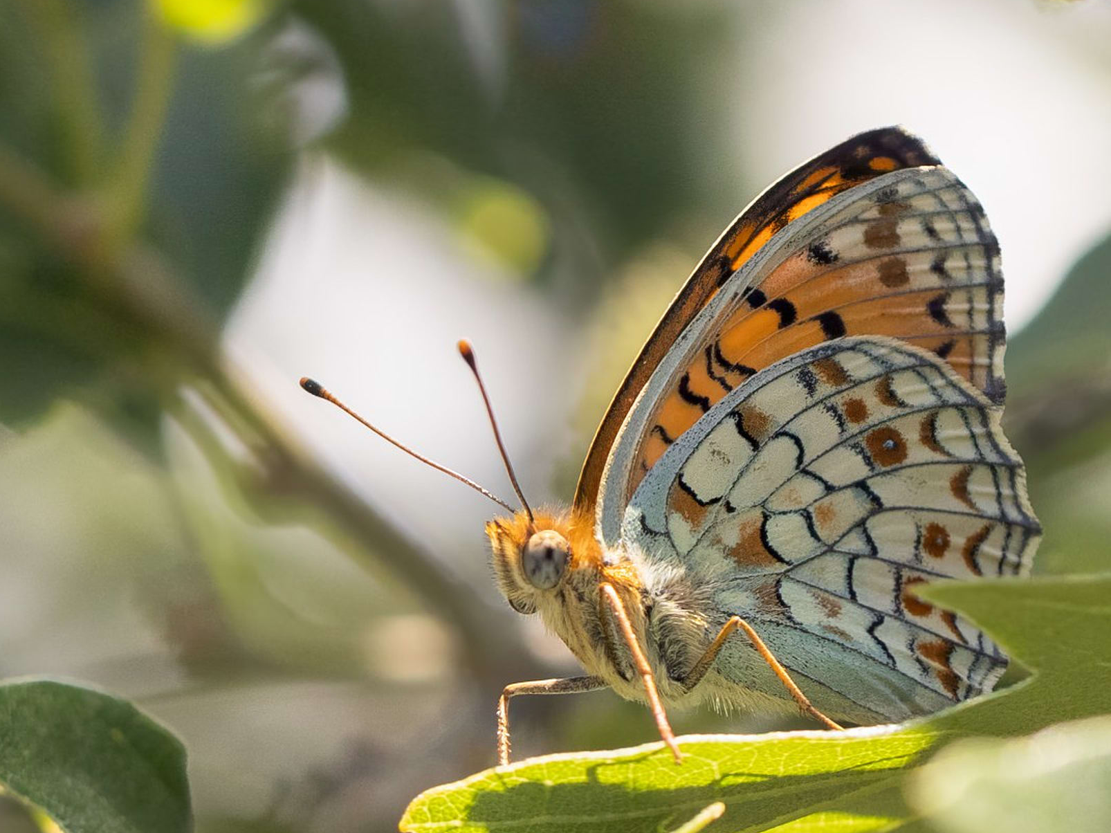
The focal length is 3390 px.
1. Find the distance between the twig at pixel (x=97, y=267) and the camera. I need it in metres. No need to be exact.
0.23
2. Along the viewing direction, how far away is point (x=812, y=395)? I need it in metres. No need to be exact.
0.21
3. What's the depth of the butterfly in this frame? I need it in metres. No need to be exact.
0.21
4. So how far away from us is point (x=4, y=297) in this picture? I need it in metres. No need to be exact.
0.23
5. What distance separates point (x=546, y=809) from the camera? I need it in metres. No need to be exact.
0.15
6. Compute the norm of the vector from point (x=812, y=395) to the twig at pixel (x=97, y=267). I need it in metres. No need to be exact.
0.05
